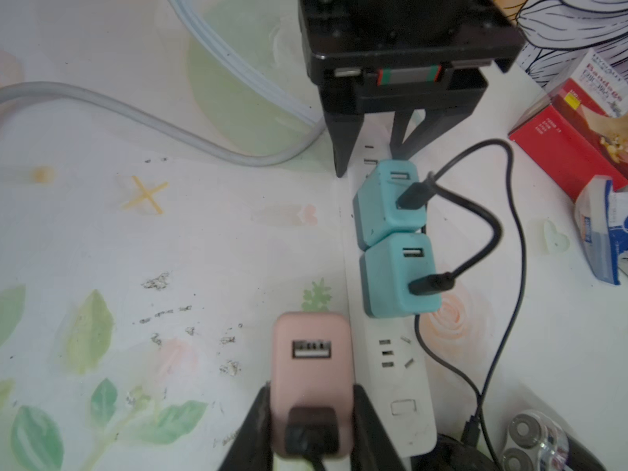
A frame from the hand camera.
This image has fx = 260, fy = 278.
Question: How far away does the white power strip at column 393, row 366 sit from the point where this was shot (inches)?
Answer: 5.8in

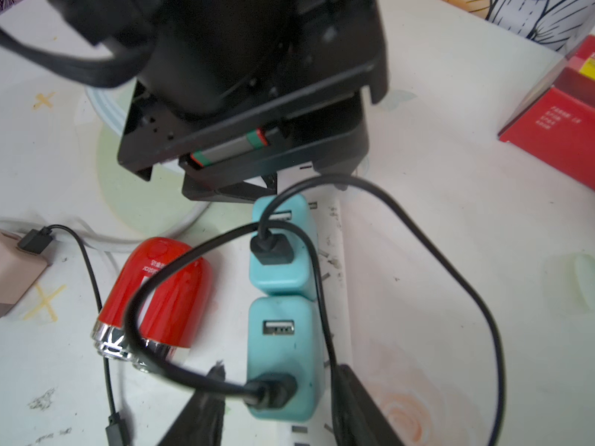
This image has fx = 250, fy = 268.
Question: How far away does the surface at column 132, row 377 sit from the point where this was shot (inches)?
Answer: 5.8in

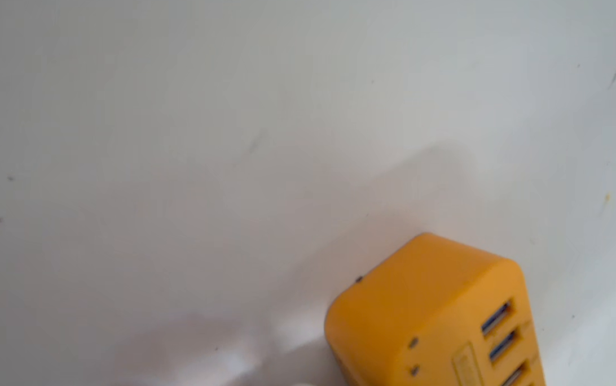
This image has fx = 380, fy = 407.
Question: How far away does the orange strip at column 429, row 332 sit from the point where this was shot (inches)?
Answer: 3.5in

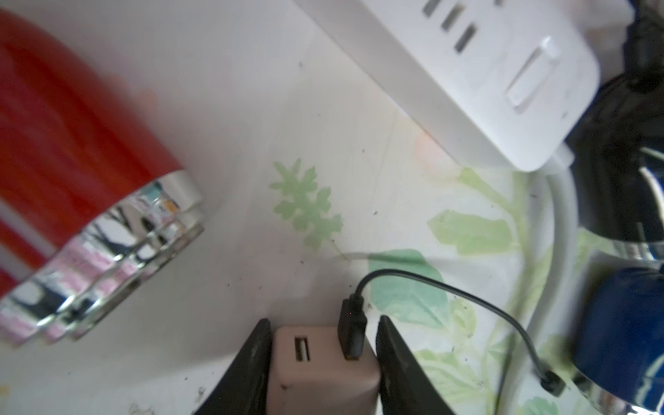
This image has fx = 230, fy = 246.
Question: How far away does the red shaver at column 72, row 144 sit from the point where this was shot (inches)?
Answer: 1.9in

